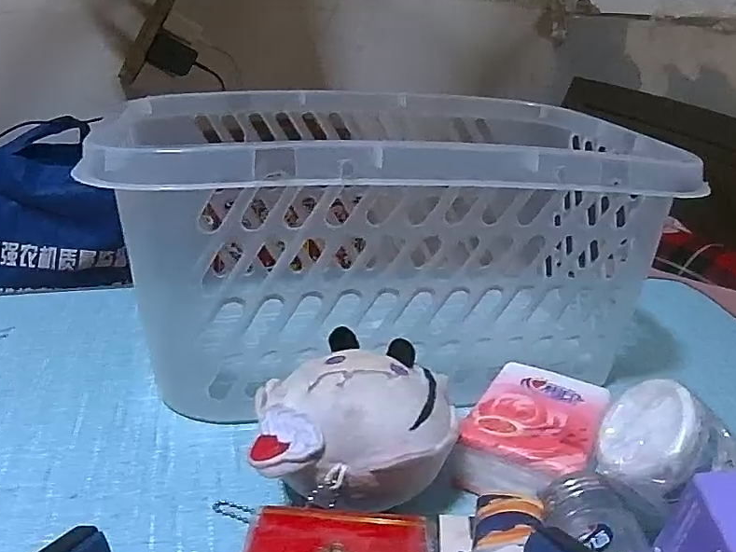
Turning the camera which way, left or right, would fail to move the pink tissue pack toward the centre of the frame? Left.
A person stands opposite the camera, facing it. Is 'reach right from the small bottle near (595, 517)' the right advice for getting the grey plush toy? Yes.
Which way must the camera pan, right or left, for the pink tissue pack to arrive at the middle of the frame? Right.
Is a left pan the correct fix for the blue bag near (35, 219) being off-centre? Yes.
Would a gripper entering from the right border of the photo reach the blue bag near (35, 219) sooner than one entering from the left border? No.
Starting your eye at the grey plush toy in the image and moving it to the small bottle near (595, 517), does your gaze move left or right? Right.
